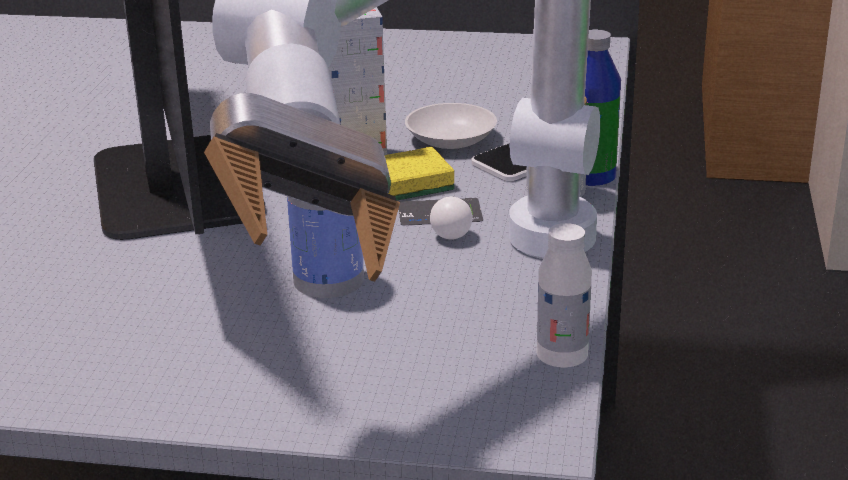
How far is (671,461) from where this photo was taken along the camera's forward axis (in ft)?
6.59

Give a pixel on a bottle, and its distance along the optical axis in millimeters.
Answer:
(564, 298), 1100 millimeters

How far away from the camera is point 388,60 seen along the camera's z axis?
1.79 meters

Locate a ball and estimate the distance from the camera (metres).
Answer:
[451,218], 1.312 metres

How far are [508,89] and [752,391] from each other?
777 millimetres

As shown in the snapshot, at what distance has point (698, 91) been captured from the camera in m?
3.30

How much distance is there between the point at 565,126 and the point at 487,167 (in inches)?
9.30

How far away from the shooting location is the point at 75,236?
4.461 feet

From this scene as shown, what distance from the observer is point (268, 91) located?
2.828ft

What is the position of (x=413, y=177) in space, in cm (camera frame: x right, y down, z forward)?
(-1.1, -6.7, 141.2)

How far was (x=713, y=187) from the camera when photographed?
9.264ft

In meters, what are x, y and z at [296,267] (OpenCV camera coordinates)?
(-0.119, 0.026, 1.243)

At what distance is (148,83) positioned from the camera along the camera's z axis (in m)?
1.37

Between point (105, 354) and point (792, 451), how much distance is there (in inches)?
48.16

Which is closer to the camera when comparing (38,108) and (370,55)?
(370,55)

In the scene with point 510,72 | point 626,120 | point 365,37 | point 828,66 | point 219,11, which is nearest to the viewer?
point 219,11

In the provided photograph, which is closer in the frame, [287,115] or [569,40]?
[287,115]

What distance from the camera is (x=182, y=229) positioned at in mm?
1360

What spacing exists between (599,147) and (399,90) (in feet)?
1.19
